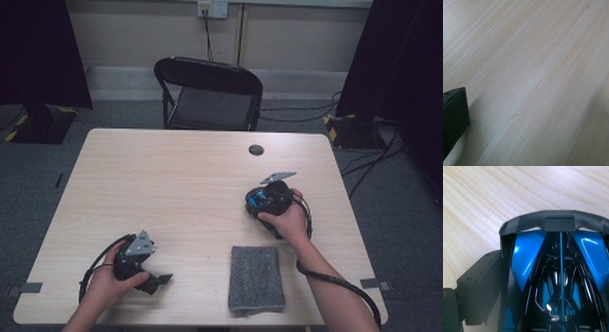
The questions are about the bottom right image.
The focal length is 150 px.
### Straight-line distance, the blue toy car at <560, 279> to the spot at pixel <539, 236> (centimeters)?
2.4 cm

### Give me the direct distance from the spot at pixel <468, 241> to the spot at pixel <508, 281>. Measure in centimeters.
6.9 cm

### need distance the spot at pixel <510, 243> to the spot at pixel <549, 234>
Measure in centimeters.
2.0 cm

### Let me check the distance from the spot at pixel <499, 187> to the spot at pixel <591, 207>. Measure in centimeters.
8.9 cm

